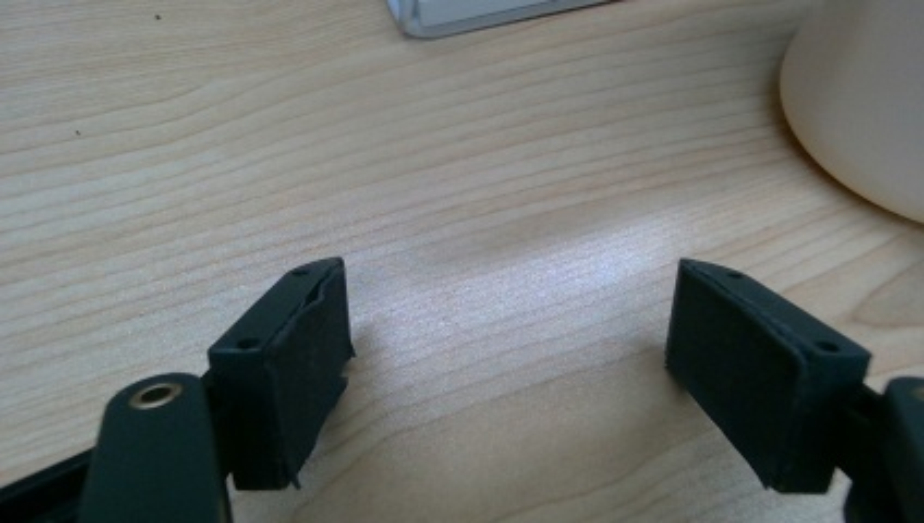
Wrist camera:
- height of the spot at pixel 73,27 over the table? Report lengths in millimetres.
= 0
